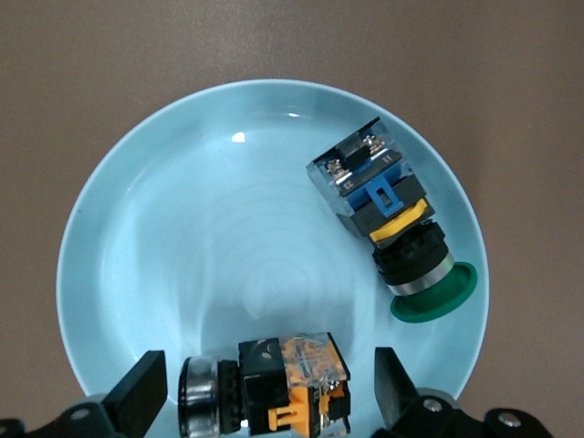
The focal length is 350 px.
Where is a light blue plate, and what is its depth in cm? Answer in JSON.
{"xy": [203, 245], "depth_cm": 16.7}
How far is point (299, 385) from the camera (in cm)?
13.6
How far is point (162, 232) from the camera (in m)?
0.165
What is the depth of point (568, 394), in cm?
17.9
